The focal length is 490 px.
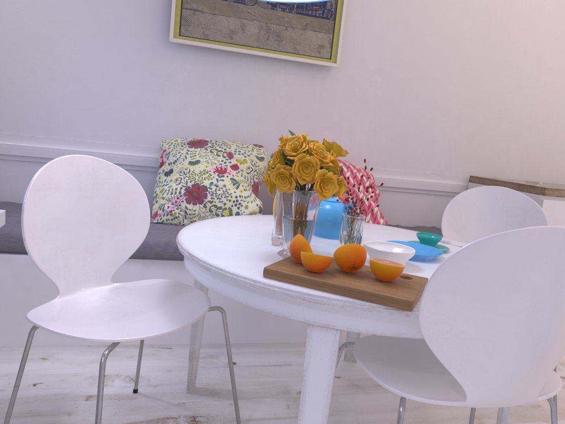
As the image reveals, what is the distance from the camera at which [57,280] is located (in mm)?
1369

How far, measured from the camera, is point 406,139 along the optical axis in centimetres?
313

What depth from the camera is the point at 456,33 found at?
309 centimetres

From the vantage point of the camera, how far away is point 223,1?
2.63 m

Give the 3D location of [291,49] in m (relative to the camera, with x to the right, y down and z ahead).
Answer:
(0.05, -0.92, 2.77)

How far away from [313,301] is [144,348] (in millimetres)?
1306

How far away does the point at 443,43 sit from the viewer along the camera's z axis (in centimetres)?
308

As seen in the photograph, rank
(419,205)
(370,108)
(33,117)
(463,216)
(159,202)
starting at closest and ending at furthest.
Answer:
(463,216) → (159,202) → (33,117) → (370,108) → (419,205)

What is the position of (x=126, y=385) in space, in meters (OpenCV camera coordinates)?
(-0.58, 0.64, 1.80)

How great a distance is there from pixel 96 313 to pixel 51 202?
1.08 ft

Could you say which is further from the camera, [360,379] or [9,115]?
[9,115]

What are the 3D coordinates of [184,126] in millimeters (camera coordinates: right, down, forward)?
(-551, -483, 2754)

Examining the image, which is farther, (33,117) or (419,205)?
(419,205)

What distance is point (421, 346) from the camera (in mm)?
1335

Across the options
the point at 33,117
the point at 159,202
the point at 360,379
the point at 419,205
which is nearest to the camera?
the point at 360,379

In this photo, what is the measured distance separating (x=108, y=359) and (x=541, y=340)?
63.3 inches

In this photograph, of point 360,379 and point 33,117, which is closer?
point 360,379

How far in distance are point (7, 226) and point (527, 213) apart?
7.24ft

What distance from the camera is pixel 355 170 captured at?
9.12 ft

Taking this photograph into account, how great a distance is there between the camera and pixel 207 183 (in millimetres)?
2386

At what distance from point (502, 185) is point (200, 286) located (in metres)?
2.07

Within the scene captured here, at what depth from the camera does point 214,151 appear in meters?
2.53

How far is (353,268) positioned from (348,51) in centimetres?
210
